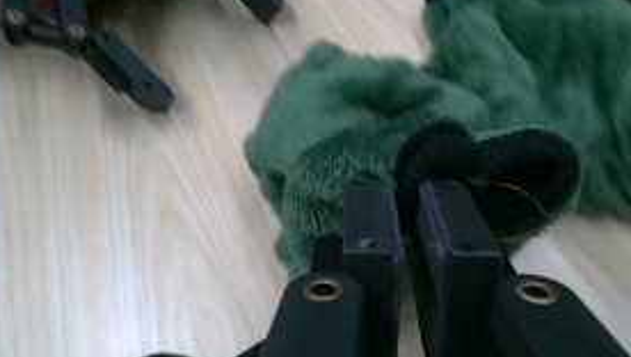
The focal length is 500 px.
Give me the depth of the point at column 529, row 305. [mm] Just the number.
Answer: 65
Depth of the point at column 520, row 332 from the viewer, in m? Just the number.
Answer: 0.061
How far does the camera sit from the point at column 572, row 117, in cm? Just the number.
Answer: 17.2
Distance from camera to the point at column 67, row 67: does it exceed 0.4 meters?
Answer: No.
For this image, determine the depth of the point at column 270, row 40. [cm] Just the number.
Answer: 27.7
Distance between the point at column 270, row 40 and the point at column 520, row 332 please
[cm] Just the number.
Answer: 24.2
